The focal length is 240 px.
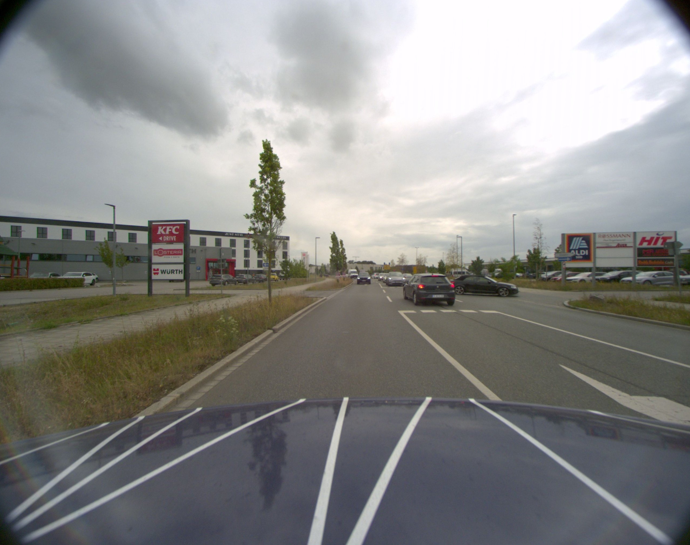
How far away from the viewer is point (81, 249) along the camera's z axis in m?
40.1

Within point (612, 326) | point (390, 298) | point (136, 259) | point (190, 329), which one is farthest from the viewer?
point (136, 259)

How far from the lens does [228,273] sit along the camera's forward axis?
53.3 meters

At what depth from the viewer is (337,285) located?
82.0 feet

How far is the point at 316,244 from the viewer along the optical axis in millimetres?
39594

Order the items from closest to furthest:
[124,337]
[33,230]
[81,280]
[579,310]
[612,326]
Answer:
[124,337], [612,326], [579,310], [81,280], [33,230]

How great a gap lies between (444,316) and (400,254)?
73072mm

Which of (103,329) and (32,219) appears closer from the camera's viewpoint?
(103,329)

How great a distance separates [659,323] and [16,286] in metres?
39.2

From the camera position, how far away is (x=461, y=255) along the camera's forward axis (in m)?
45.1

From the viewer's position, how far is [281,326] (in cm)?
732

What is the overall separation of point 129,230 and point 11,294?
192ft

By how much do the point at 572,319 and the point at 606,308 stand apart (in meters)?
2.43

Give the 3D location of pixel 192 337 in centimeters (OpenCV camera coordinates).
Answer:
(-399, 170, 640)

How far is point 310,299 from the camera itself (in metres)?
15.0

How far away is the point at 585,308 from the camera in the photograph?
998 cm

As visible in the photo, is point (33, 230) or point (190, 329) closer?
point (190, 329)

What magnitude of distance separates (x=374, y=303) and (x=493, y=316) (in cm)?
547

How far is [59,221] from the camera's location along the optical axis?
6002 centimetres

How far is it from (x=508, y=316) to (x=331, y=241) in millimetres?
24006

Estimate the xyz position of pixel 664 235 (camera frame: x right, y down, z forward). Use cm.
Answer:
(2496, -286, 1905)

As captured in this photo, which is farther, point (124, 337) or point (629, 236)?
point (629, 236)

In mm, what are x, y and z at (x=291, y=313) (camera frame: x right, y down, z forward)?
(-2069, 1577, 9481)
